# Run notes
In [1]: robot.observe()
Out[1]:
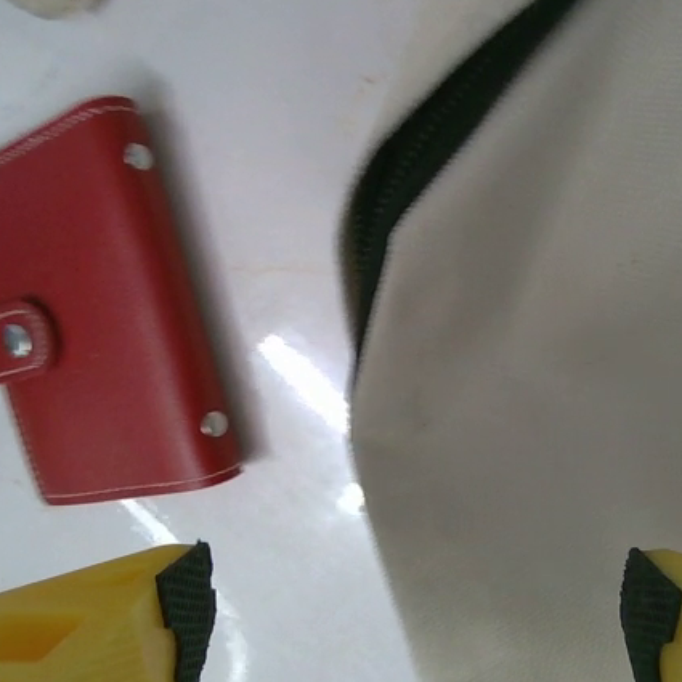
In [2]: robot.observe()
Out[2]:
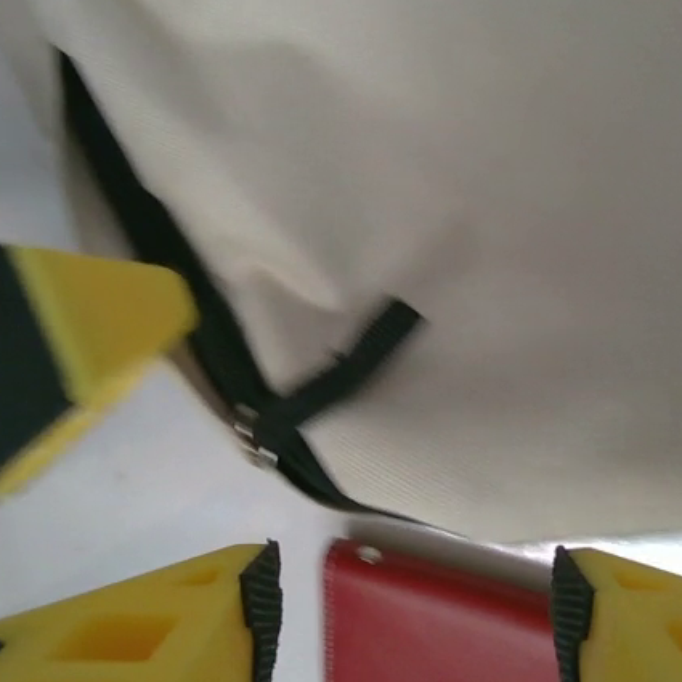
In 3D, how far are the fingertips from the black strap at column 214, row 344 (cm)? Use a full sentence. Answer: From the fingertips, the distance to the black strap at column 214, row 344 comes to 10.9 cm.
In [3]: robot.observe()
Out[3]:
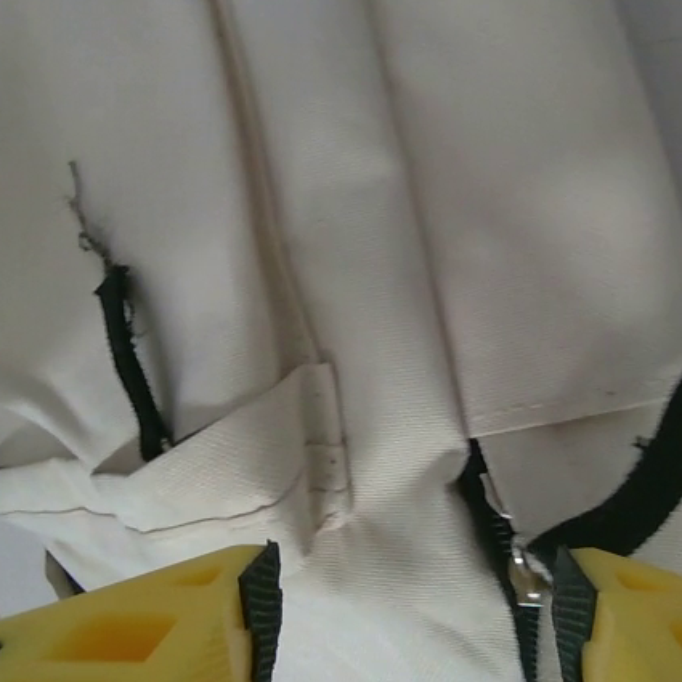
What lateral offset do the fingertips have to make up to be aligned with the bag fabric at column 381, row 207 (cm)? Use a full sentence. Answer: The lateral move that lines the hand up with the bag fabric at column 381, row 207 is 0.8 cm left.
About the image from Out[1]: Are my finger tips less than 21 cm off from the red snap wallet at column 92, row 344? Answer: yes
